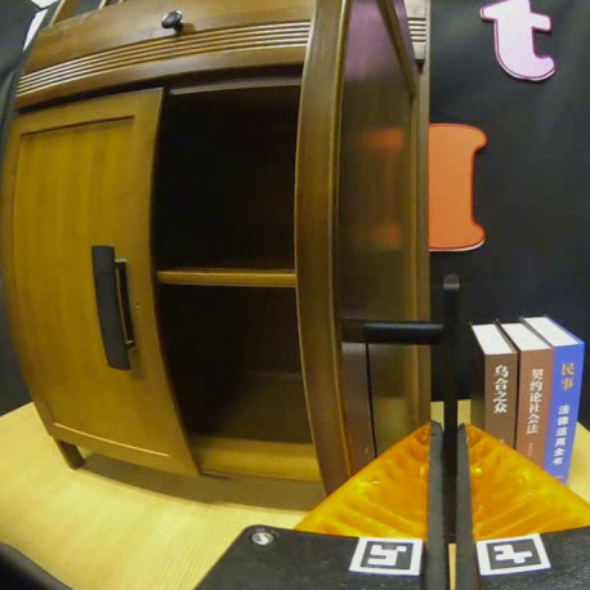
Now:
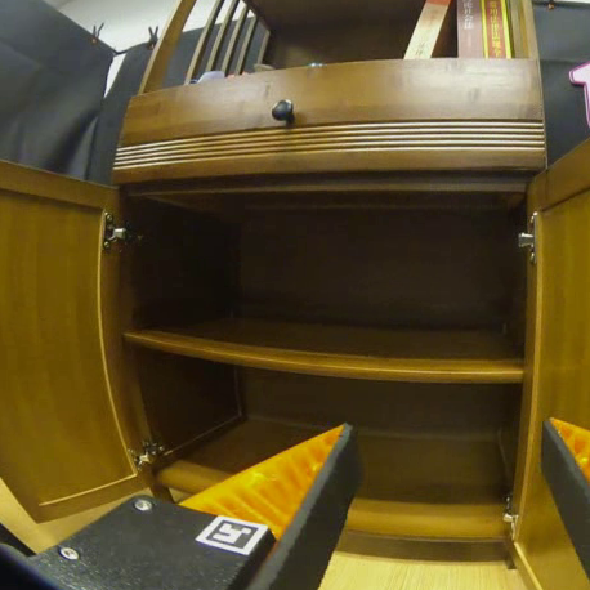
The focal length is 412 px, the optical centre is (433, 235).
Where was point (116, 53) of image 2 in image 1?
[39, 9]
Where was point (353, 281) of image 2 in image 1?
[248, 211]
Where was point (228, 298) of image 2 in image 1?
hidden
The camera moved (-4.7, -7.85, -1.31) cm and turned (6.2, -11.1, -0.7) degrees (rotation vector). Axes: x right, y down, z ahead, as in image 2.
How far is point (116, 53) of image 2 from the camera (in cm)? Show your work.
Match in image 1: (39, 9)
Lens distortion: too large to triangulate
Depth ≈ 102.6 cm
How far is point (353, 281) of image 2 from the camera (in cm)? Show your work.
Match in image 1: (248, 211)
Lens distortion: too large to triangulate
Depth ≈ 81.3 cm
